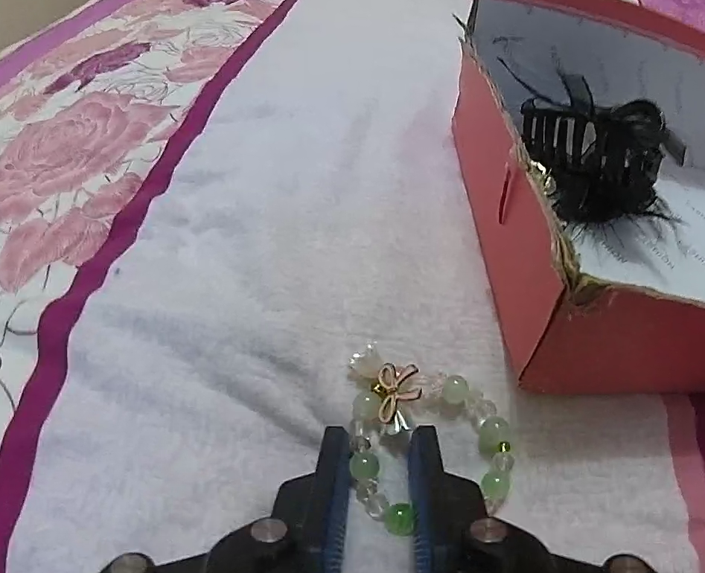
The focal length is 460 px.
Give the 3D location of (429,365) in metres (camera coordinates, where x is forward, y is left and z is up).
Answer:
(0.123, -0.021, -0.022)

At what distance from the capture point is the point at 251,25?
319 mm

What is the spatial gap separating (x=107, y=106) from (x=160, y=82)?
1.40 inches

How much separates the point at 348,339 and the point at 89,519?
0.288 feet

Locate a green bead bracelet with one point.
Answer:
(434,422)

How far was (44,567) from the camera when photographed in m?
0.081

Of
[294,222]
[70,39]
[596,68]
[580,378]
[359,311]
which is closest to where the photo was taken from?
[580,378]

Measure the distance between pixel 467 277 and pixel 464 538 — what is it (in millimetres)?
91

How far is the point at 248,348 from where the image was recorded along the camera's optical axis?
12.7 cm

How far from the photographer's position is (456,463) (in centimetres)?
10.5

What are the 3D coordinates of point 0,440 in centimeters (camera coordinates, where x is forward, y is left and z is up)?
(10.2, 10.8, -4.3)

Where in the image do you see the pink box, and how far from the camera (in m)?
(541, 273), 0.101 m

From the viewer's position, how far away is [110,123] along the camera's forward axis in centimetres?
22.1

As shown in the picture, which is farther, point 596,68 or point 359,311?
point 596,68

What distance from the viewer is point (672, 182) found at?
0.199 m

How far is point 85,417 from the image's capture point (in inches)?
4.32

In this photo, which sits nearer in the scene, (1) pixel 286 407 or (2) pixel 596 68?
(1) pixel 286 407

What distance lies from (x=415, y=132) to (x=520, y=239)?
10.8cm

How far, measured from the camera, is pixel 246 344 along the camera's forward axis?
128 millimetres
